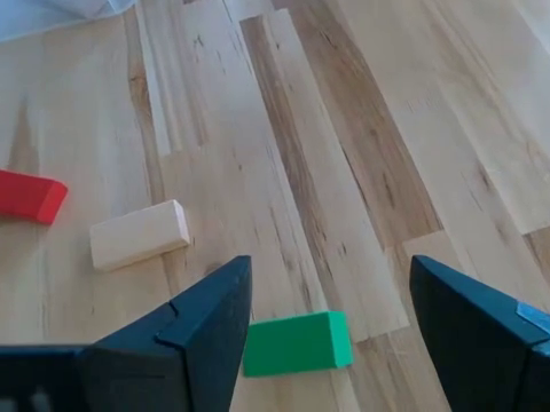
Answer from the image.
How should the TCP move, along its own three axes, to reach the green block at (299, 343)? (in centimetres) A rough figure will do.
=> left: 1 / down: 9 / forward: 7
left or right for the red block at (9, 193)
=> left
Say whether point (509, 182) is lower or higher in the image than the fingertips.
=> Higher.
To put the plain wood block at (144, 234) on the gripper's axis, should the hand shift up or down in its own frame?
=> down
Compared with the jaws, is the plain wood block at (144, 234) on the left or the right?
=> left
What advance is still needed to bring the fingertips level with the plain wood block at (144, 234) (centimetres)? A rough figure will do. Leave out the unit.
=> 13
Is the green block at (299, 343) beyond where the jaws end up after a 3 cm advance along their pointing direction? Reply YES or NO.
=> YES.
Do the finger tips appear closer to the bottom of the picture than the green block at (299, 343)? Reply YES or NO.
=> NO.
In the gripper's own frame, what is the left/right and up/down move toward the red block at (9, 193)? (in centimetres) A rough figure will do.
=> left: 22 / down: 3
